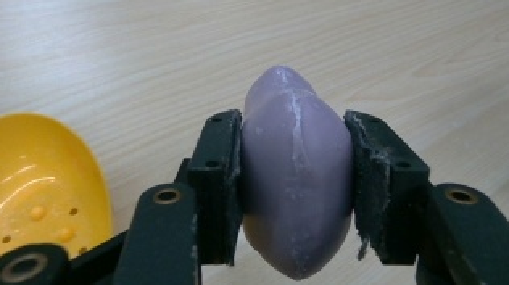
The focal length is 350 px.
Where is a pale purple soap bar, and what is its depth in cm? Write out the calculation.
Location: (295, 194)
Endpoints: (244, 173), (350, 173)
Size in pixels = 350 - 244 = 106 px
Real size: about 2.6 cm
Distance from the camera = focal length * real size / size in pixels = 350 * 2.6 / 106 = 8.6 cm
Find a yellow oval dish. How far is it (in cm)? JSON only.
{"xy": [16, 190], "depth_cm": 18.7}
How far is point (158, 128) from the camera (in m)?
0.26
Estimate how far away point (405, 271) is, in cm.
21.6
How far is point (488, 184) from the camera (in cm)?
27.1
